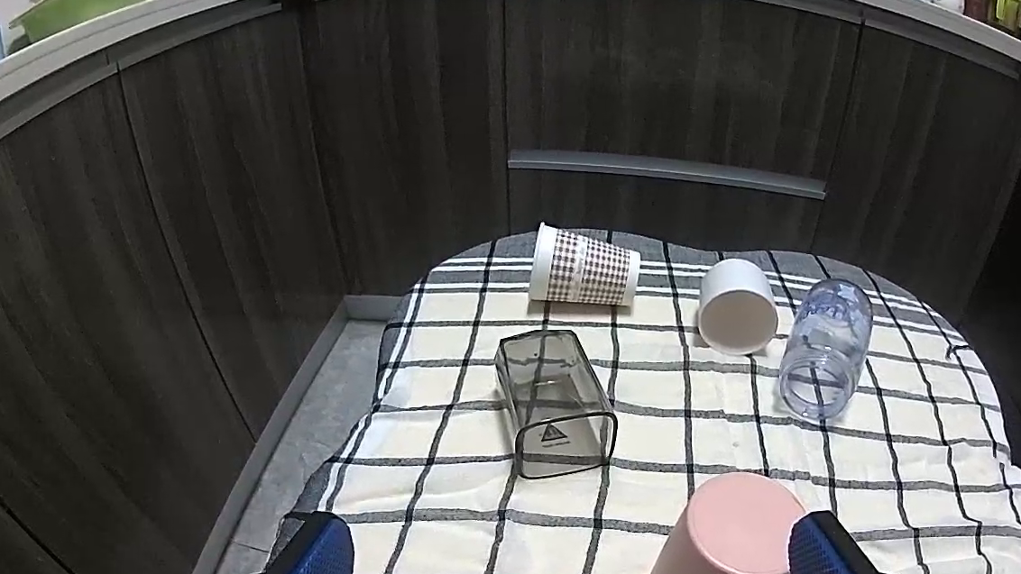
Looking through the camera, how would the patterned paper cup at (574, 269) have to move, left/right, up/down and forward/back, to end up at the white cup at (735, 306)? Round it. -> 5 inches to the right, 1 inch down and 1 inch back
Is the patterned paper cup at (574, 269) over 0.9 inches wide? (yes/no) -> yes
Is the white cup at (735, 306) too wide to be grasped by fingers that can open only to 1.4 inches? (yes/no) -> yes
